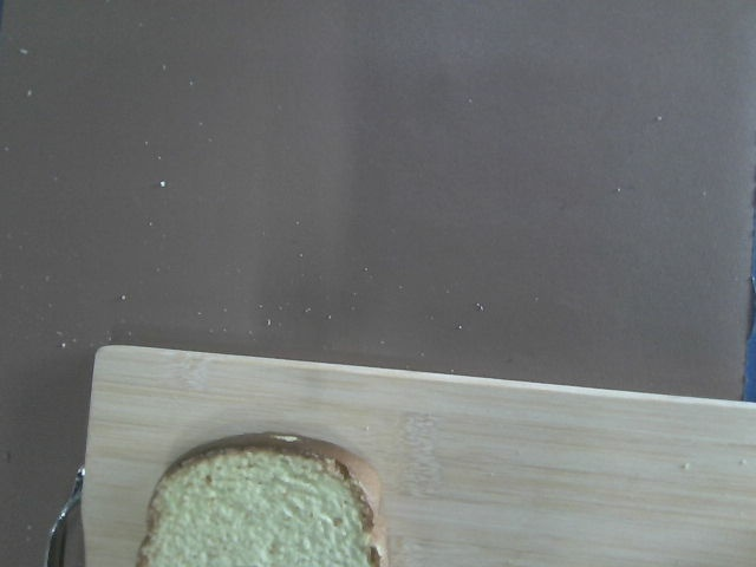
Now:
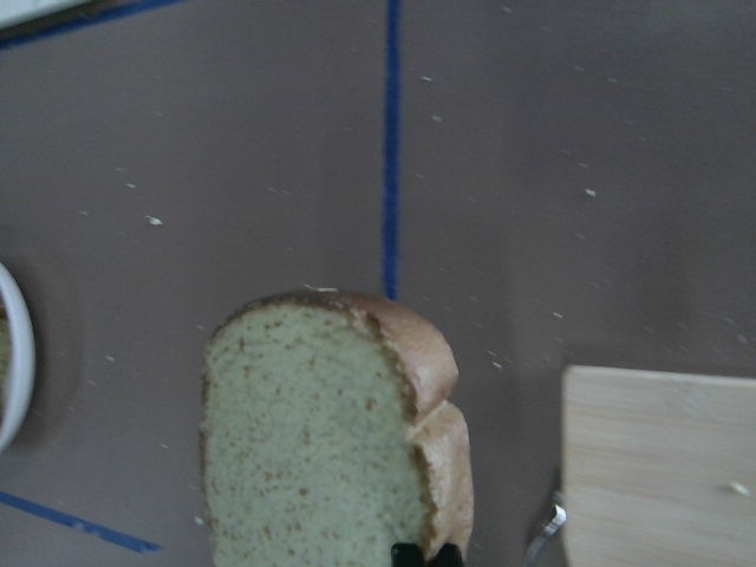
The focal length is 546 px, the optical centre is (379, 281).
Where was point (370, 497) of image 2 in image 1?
out of view
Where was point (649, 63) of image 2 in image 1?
[231, 73]
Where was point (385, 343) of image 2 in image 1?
moved
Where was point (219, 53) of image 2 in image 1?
out of view
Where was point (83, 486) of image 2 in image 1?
out of view
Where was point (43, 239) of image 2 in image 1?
out of view
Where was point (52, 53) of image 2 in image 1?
out of view
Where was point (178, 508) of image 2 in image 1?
out of view
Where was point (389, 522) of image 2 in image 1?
out of view
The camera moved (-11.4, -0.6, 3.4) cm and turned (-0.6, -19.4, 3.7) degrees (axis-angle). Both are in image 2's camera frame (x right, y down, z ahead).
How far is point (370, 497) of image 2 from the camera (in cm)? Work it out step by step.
Same point in image 1: out of view, so can't triangulate
Depth by eye ≈ 14.6 cm
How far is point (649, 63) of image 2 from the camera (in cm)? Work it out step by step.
Same point in image 1: (231, 73)
Lens distortion: small
Without the rotation = (231, 73) rotated by (0.6, 19.4, -3.7) degrees = (406, 78)
Parallax in x = 406 - 649 = -243 px
Pixels from centre = 406 - 379 = 27 px
Depth = (focal length × move right - pixels from centre × move ahead) / parallax = (546 × (-11.4) - 27 × 3.4) / (-243) = (-6224.4 - 91.8) / (-243) = -6316.2 / (-243) = 26.0 cm
